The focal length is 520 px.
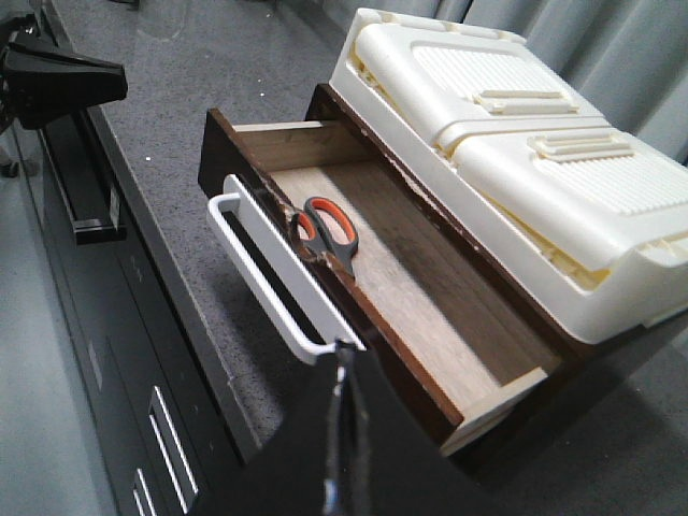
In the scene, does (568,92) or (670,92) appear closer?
(568,92)

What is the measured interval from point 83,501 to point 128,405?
411 mm

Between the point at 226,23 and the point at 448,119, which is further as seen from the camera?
the point at 226,23

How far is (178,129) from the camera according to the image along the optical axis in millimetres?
743

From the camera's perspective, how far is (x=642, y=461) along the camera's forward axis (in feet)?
1.838

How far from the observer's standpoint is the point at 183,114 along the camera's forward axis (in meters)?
0.775

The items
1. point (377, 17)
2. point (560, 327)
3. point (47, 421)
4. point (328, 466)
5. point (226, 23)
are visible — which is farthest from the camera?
point (47, 421)

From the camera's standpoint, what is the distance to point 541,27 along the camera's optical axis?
877 millimetres

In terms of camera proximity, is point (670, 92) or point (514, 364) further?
point (670, 92)

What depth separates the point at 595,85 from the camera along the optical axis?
81.5cm

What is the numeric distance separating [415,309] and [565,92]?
26.1 centimetres

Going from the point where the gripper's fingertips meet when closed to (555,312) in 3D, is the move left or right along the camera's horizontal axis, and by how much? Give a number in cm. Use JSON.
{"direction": "right", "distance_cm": 13.1}

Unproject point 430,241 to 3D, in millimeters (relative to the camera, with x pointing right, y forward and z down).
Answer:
(79, 504, -5)

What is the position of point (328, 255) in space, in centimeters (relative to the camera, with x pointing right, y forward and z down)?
(-1.3, 34.1, 0.5)

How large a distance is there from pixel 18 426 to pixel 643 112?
1.404 meters

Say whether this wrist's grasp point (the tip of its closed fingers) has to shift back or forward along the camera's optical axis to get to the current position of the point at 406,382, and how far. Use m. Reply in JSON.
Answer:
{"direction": "forward", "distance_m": 0.173}

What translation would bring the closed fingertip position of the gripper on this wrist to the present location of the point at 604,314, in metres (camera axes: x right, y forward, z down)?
(0.154, 0.203, 0.009)

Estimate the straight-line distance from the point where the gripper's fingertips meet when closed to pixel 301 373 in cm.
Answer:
40.4

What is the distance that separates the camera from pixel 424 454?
0.244ft

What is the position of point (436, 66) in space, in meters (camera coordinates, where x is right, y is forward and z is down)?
(0.075, 0.448, -0.153)

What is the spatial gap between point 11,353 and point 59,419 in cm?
23.7

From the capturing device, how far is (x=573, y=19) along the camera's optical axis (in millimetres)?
842

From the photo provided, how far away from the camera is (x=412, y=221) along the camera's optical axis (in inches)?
20.48

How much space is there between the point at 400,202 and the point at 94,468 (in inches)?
40.86

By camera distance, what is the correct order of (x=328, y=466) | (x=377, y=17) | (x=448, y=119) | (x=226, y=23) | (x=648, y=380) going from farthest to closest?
(x=226, y=23)
(x=648, y=380)
(x=377, y=17)
(x=448, y=119)
(x=328, y=466)

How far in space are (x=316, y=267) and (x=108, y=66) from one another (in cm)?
20.2

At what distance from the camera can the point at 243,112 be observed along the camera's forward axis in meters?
0.833
